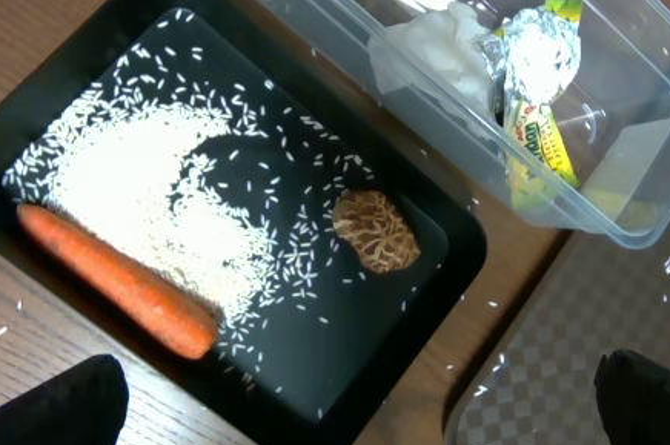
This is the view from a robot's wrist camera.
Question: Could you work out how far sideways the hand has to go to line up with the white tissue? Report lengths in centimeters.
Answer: Right by 5.3 centimetres

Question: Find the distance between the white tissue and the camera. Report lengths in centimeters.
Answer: 34.2 centimetres

